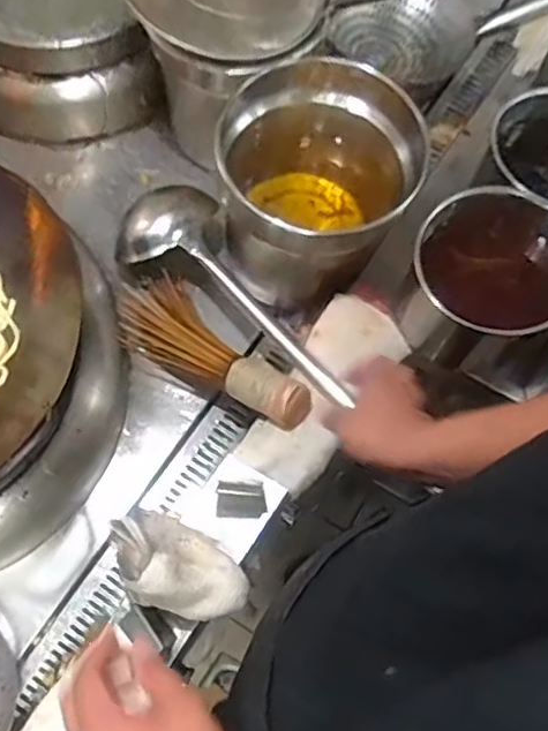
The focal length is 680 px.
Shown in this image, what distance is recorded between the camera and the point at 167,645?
663 mm

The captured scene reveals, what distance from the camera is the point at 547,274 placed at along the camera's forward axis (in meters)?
0.791

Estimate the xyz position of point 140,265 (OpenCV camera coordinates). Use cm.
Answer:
(-17.7, -12.3, 89.9)

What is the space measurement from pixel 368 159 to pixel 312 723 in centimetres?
75.8

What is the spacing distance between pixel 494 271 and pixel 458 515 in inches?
20.08

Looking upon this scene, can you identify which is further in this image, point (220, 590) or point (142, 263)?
point (142, 263)

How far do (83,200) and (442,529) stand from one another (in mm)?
817

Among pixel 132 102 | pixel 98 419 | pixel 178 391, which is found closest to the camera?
pixel 98 419

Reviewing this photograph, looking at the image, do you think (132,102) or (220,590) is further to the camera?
(132,102)

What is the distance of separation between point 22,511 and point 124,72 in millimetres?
611

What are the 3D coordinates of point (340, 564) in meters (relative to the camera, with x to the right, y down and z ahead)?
(0.040, 0.124, 0.415)

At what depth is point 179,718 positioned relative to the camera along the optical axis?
1.326ft

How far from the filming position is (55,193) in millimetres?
1005

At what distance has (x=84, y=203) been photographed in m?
1.014

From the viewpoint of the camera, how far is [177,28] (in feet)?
2.721

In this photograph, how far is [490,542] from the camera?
1.024ft

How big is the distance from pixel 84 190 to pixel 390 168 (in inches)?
16.76

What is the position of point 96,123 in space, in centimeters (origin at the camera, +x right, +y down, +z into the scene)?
(-25.7, -33.4, 100.7)

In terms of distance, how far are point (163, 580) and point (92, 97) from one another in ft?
2.259

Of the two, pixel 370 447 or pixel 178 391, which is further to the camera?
pixel 178 391

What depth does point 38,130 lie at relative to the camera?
3.322 ft

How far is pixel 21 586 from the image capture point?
29.76 inches

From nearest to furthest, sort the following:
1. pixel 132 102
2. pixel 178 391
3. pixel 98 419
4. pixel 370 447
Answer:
pixel 370 447 → pixel 98 419 → pixel 178 391 → pixel 132 102
